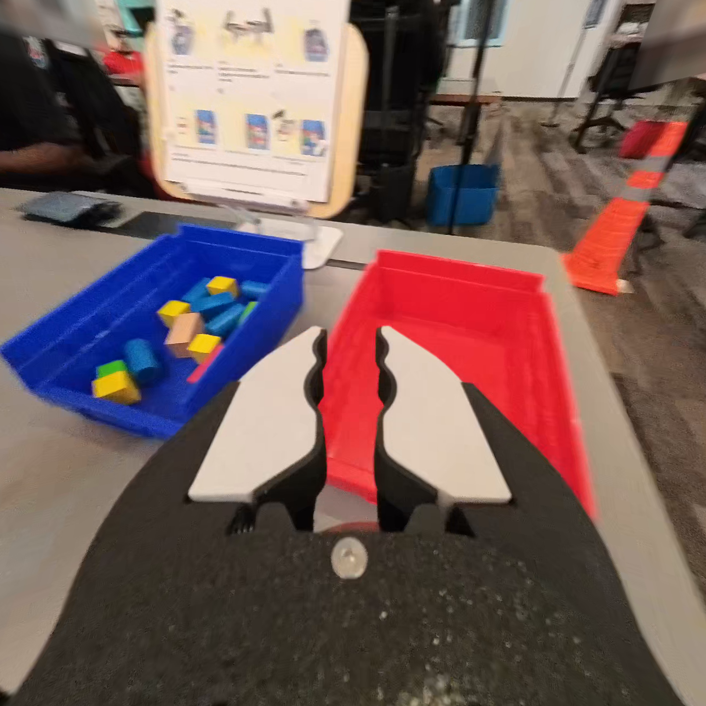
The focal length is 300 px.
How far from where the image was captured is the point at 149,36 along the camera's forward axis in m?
0.440

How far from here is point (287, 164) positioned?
1.452 feet

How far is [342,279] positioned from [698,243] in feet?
8.985

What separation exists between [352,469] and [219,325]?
0.282m

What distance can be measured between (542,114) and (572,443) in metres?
6.153

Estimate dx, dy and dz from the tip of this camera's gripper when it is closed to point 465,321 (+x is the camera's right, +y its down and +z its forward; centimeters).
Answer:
(16.6, -3.7, 29.2)

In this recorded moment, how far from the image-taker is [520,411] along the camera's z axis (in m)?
0.317

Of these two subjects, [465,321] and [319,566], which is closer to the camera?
[319,566]

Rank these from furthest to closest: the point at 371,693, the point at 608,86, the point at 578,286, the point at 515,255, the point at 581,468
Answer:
the point at 608,86 → the point at 578,286 → the point at 515,255 → the point at 581,468 → the point at 371,693

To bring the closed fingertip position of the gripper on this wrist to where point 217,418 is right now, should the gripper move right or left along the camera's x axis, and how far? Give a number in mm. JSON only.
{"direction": "left", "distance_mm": 36}

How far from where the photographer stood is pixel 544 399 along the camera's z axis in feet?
0.925

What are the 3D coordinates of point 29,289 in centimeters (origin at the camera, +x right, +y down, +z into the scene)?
(-56.6, -11.1, 51.8)

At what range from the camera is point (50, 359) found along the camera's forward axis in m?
0.328

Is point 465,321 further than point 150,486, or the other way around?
point 465,321

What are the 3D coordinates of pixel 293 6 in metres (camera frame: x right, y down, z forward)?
(-0.078, -0.454, 0.389)

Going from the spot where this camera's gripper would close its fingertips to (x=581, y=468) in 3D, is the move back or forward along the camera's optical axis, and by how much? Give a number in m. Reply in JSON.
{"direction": "forward", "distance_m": 0.065}

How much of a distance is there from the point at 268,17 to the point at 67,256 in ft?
1.823

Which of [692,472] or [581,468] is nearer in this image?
[581,468]

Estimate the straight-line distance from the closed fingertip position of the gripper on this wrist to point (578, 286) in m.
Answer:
1.962

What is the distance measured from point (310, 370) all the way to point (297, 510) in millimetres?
42

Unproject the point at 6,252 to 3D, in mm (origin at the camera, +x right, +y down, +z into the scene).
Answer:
(-700, -203, 598)

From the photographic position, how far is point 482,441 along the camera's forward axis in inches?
2.94

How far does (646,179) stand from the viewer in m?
1.314

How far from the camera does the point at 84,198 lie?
2.266ft

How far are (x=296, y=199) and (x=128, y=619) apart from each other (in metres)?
0.482

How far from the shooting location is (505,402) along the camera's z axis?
1.181 feet

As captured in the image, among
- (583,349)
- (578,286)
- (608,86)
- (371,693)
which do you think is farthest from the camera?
(608,86)
